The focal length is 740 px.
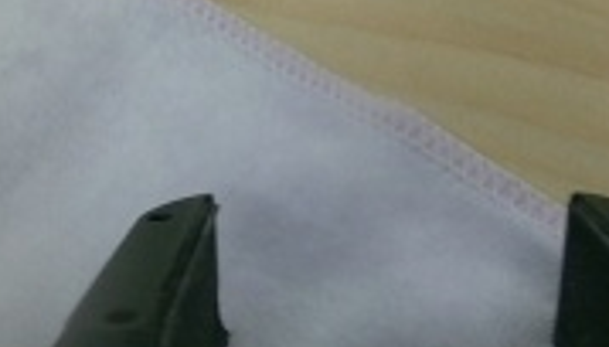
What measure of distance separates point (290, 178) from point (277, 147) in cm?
1.2

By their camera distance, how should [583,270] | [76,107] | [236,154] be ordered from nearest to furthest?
[583,270]
[236,154]
[76,107]

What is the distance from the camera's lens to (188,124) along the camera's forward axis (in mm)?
135

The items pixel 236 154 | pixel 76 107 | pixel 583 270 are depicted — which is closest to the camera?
pixel 583 270

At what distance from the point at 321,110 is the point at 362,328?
0.05 metres

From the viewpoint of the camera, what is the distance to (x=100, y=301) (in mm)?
75

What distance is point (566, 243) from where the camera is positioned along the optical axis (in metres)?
0.09

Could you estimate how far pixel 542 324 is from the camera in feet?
0.30

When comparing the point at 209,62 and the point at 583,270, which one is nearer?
the point at 583,270

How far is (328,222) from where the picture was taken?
105mm

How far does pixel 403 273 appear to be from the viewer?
0.319 ft

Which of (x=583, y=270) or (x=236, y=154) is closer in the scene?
(x=583, y=270)

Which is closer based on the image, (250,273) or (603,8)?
(250,273)

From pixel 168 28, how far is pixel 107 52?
0.043 feet

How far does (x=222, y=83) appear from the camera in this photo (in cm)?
14.3

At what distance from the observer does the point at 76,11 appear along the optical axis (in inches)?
6.19

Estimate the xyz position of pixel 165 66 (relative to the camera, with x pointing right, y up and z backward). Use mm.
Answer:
(-27, 21, -147)

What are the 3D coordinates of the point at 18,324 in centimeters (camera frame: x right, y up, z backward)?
(-4.1, -2.2, -10.6)

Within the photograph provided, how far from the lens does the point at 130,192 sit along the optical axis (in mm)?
121

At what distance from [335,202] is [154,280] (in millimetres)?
36

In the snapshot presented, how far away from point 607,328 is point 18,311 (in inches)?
3.16

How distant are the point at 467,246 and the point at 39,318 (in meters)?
0.06

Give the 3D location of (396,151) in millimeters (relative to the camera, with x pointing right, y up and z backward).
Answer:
(14, 3, -114)
